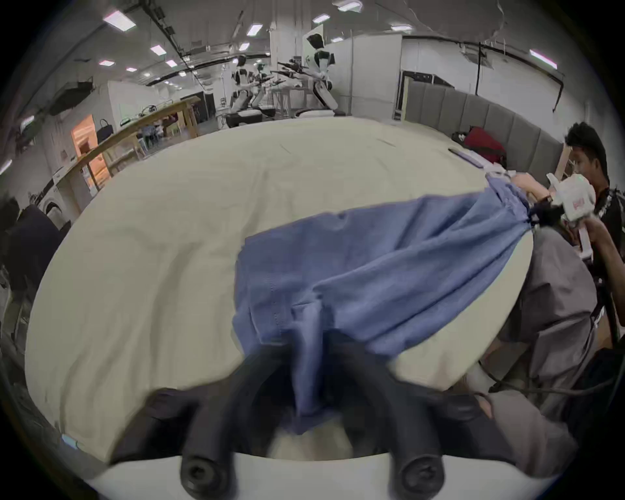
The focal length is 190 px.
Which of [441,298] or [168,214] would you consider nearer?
[441,298]

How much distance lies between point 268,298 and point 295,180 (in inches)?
8.17

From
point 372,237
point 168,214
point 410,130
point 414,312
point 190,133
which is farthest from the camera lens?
point 190,133

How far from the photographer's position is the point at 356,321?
137mm

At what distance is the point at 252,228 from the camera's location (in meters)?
0.205

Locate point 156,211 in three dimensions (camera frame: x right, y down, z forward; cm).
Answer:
(-28.2, -7.1, 25.1)

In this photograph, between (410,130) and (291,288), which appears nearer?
(291,288)

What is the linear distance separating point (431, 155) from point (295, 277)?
596mm

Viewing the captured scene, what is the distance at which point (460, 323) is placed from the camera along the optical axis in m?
0.139

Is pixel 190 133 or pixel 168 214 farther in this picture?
pixel 190 133

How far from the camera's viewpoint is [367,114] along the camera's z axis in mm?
2528

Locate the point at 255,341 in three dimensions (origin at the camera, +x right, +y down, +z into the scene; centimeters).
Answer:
(-4.5, 7.0, 12.7)

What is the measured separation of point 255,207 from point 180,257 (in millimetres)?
116

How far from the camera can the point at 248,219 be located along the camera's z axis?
0.714 feet

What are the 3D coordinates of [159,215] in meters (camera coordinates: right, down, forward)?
(-0.259, -0.059, 0.240)

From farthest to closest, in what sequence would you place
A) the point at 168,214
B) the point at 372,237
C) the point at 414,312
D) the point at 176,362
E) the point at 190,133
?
the point at 190,133 > the point at 168,214 > the point at 372,237 > the point at 414,312 > the point at 176,362

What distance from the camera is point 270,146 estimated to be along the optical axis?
44.3 cm

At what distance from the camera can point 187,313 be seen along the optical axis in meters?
0.134

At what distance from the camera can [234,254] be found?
0.582 ft

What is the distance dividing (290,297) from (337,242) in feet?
0.250

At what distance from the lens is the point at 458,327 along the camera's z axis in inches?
5.37

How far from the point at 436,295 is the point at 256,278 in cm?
17.4

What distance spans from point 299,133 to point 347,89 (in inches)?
129.18
